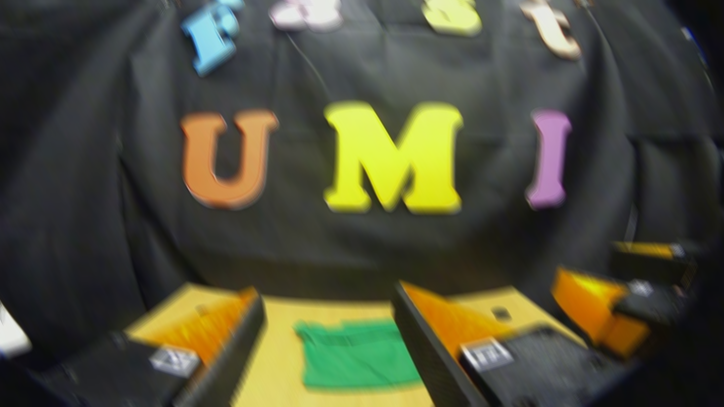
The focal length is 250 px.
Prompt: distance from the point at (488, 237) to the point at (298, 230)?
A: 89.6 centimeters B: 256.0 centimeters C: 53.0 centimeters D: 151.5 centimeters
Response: C

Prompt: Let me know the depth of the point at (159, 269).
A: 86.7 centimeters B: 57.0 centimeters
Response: B

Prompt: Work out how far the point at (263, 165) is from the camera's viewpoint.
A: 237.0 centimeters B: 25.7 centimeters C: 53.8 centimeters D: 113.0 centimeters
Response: C

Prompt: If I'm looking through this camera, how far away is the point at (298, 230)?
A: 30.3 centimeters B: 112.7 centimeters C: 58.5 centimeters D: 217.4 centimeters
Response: C

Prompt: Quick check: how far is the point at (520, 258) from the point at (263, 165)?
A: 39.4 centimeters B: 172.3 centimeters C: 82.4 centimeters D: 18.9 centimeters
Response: C

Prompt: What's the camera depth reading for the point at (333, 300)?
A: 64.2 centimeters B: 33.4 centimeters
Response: A

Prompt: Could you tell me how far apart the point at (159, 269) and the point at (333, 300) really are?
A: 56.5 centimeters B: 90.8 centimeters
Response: A

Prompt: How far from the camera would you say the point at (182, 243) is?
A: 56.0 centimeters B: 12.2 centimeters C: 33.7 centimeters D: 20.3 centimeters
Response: A

